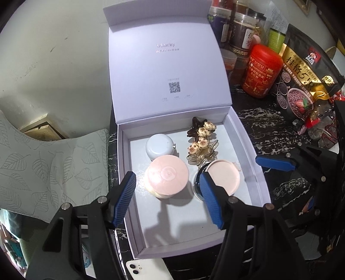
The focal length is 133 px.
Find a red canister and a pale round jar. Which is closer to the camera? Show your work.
Red canister: pixel (261, 71), depth ≈ 25.3 cm
Pale round jar: pixel (158, 145), depth ≈ 22.2 cm
Compare the depths: 22.2 < 25.3
Answer: pale round jar
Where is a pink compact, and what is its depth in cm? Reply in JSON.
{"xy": [223, 176], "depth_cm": 18.0}
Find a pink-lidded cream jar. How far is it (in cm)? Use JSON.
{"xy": [166, 176], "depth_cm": 15.2}
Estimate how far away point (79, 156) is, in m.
0.551
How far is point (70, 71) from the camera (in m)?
0.334
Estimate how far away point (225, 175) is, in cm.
18.1
